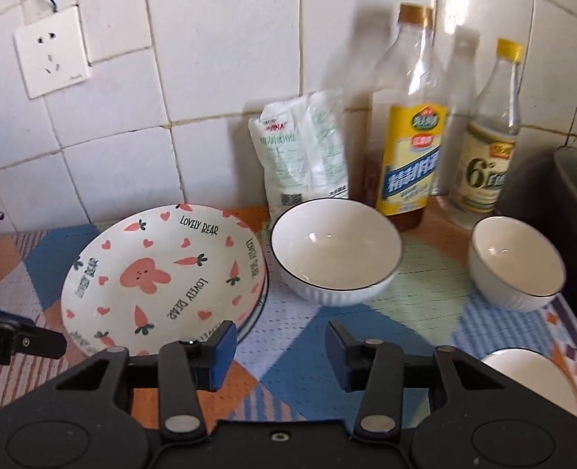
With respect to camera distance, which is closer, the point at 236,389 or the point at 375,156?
the point at 236,389

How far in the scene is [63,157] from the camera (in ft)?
1.044

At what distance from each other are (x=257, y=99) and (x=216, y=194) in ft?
0.413

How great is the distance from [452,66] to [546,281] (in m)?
0.255

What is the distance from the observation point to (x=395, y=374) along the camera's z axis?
0.242 feet

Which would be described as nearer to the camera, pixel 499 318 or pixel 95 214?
pixel 499 318

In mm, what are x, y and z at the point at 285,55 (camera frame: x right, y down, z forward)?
(-3, -173, 286)

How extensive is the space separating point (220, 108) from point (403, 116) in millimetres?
179

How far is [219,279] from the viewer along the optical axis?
29.1 cm

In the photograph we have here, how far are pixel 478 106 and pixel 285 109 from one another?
21.2 cm

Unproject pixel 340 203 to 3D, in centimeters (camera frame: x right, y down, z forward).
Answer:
(5.0, -3.0, 31.7)

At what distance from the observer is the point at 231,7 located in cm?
24.9

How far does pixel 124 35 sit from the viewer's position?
24.9 cm

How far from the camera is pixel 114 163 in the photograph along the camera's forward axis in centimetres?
33.5

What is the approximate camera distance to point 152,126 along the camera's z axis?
12.43 inches

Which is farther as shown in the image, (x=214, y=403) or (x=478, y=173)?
(x=478, y=173)

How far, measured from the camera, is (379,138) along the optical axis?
1.045 ft

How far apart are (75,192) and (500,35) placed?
55.1 centimetres

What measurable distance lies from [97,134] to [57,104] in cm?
6.3

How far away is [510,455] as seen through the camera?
1.53 inches

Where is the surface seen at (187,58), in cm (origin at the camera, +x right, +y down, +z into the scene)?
(-9.7, -17.1, 27.7)
